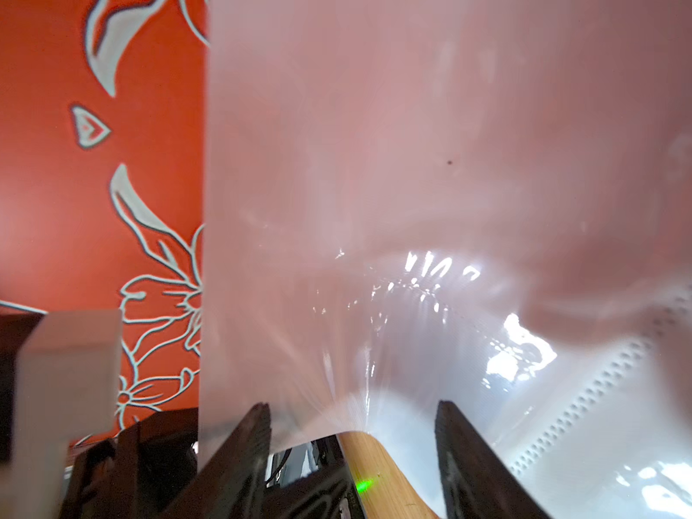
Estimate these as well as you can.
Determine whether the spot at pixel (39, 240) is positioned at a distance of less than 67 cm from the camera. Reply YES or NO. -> YES
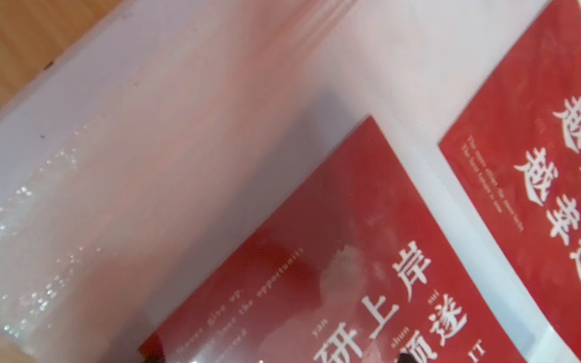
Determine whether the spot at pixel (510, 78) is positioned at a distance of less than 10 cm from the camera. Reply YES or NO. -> NO
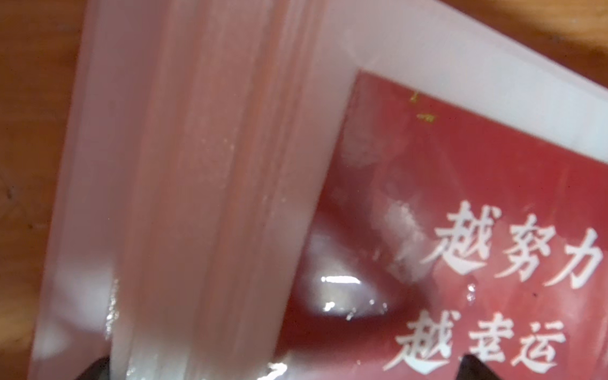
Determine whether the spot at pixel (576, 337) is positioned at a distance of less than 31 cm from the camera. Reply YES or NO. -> YES
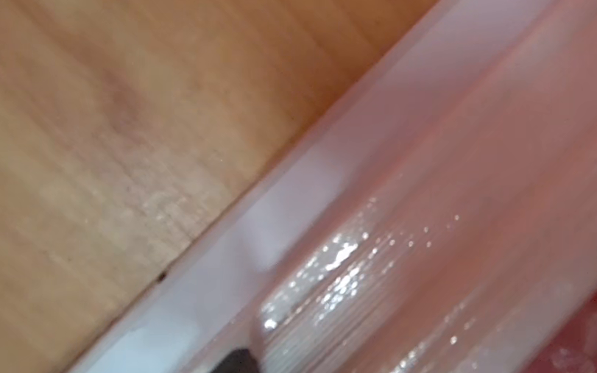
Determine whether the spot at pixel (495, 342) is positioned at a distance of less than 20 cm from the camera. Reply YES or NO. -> YES
